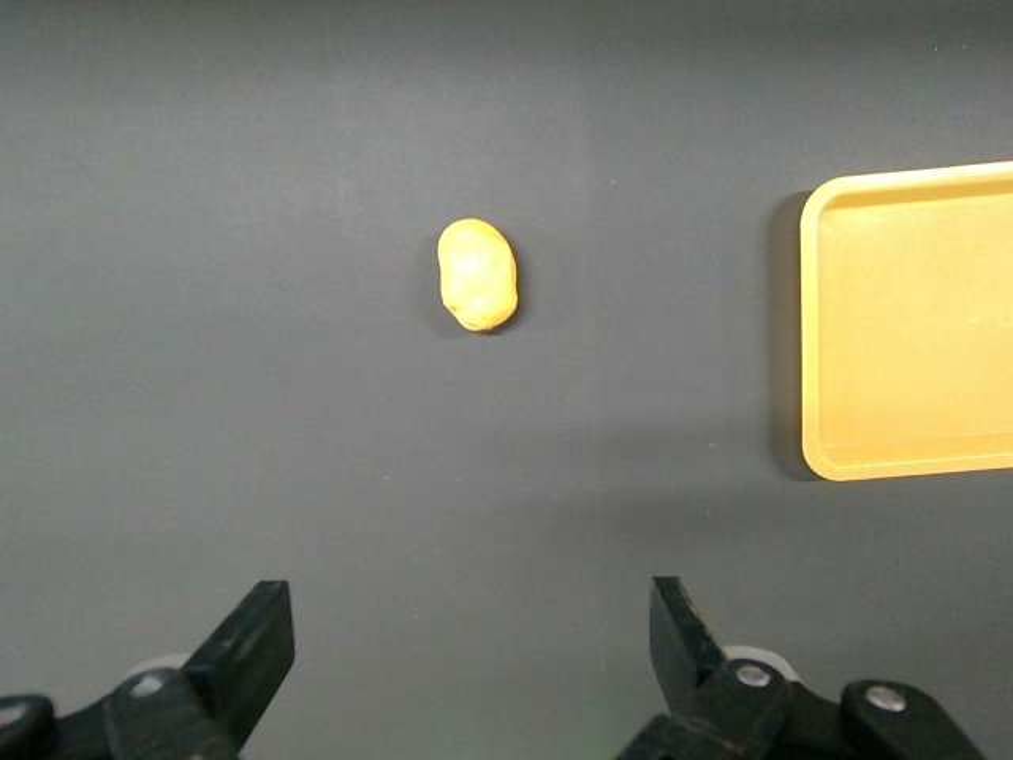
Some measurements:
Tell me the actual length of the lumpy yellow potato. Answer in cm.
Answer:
9.3 cm
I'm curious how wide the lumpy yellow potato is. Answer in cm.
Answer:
6.2 cm
